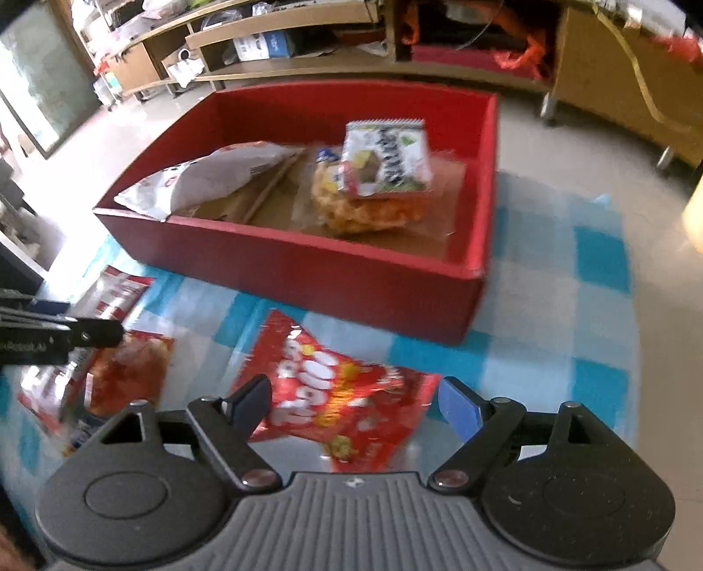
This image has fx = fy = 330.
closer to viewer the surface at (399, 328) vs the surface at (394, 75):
the surface at (399, 328)
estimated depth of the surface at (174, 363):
19.7 centimeters
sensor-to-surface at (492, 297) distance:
19.0 centimeters
